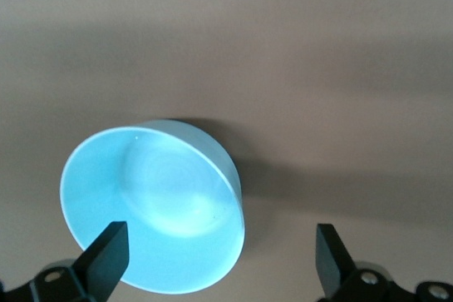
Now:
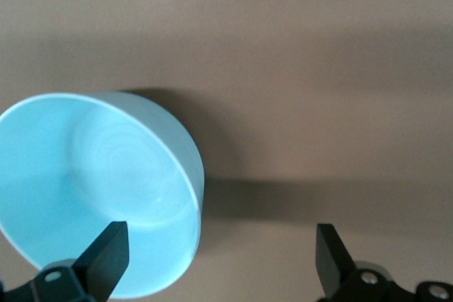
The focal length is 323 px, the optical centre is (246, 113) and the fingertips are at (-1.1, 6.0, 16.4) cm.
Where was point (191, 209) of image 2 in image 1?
[232, 214]
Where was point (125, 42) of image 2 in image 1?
[171, 75]
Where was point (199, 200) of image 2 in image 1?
[240, 204]
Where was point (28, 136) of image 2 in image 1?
[95, 162]
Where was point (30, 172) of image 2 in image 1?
[95, 191]
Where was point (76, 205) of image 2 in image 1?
[129, 216]
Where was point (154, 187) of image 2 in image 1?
[197, 197]
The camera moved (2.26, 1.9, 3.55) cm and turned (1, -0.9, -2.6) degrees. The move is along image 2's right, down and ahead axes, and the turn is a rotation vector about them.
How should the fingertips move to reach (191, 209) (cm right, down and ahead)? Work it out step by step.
Same point in image 1: (232, 214)
Lens distortion: small
Without the rotation = (232, 214) rotated by (-1, 0.9, 2.6) degrees = (232, 220)
Parallax in x = 232 - 191 = 41 px
Pixels from centre = 232 - 246 = -14 px
Depth = (focal length * move right - pixels from centre * move ahead) / parallax = (323 * 2.26 - (-14) * 3.55) / 41 = (729.98 - (-49.7)) / 41 = 779.68 / 41 = 19.0 cm
Right of the camera = (x - centre x) * depth / focal length = (191 - 246) * 19.0 / 323 = -3.2 cm
Down from the camera = (y - centre y) * depth / focal length = (209 - 113) * 19.0 / 323 = 5.6 cm
Offset = (right, down, depth) - fingertips = (-3.2, 5.6, 19.0) - (-1.1, 6.0, 16.4) = (-2.1, -0.4, 2.6) cm
Between the fingers? no
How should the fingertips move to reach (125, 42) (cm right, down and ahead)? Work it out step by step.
Same point in image 1: (171, 75)
Lens distortion: small
Without the rotation = (171, 75) rotated by (-1, 0.9, 2.6) degrees = (178, 78)
Parallax in x = 178 - 125 = 53 px
Pixels from centre = 178 - 246 = -68 px
Depth = (focal length * move right - pixels from centre * move ahead) / parallax = (323 * 2.26 - (-68) * 3.55) / 53 = (729.98 - (-241.4)) / 53 = 971.38 / 53 = 18.3 cm
Right of the camera = (x - centre x) * depth / focal length = (125 - 246) * 18.3 / 323 = -6.9 cm
Down from the camera = (y - centre y) * depth / focal length = (42 - 113) * 18.3 / 323 = -4.0 cm
Offset = (right, down, depth) - fingertips = (-6.9, -4.0, 18.3) - (-1.1, 6.0, 16.4) = (-5.8, -10.0, 1.9) cm
Between the fingers? no
